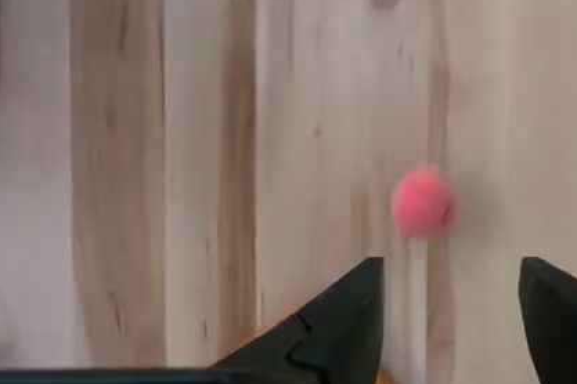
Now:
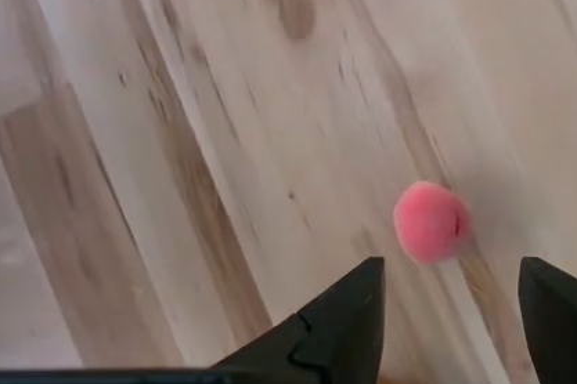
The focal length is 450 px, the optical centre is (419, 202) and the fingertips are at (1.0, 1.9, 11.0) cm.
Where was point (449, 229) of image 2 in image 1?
[437, 216]
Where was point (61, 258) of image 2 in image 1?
[90, 95]
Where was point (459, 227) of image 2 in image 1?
[446, 217]
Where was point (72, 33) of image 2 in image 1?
out of view
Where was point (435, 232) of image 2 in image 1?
[425, 214]
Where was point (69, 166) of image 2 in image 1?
[132, 19]
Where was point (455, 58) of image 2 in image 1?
[495, 82]
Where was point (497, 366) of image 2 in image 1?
[422, 340]
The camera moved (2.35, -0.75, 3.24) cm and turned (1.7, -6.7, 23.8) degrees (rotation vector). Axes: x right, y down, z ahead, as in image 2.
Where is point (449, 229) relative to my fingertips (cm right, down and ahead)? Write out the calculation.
In image 1: (437, 216)
Lens distortion: small
With the camera's turn undone = (437, 216) rotated by (-1.7, 6.7, -23.8) degrees = (496, 210)
Parallax in x = 496 - 449 = 47 px
Pixels from centre = 496 - 419 = 77 px
Depth = (focal length · move right - pixels from centre · move ahead) / parallax = (450 · 2.35 - 77 · 3.24) / 47 = (1057.5 - 249.48) / 47 = 808.02 / 47 = 17.2 cm
Right of the camera = (x - centre x) · depth / focal length = (449 - 419) · 17.2 / 450 = 1.1 cm
Down from the camera = (y - centre y) · depth / focal length = (229 - 202) · 17.2 / 450 = 1.0 cm
From the fingertips = (right, down, depth) - fingertips = (1.1, 1.0, 17.2) - (1.0, 1.9, 11.0) = (0.1, -0.9, 6.2) cm
Is that point where the fingertips would close? no
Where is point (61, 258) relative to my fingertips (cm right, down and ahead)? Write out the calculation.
In image 1: (90, 95)
Lens distortion: small
With the camera's turn undone = (90, 95) rotated by (-1.7, 6.7, -23.8) degrees = (153, 236)
Parallax in x = 153 - 61 = 92 px
Pixels from centre = 153 - 419 = -266 px
Depth = (focal length · move right - pixels from centre · move ahead) / parallax = (450 · 2.35 - (-266) · 3.24) / 92 = (1057.5 - (-861.84)) / 92 = 1919.34 / 92 = 20.9 cm
Right of the camera ≈ -16.9 cm
Down from the camera ≈ 2.6 cm
From the fingertips = (right, down, depth) - fingertips = (-16.9, 2.6, 20.9) - (1.0, 1.9, 11.0) = (-17.9, 0.7, 9.9) cm
Is that point where the fingertips would close? no
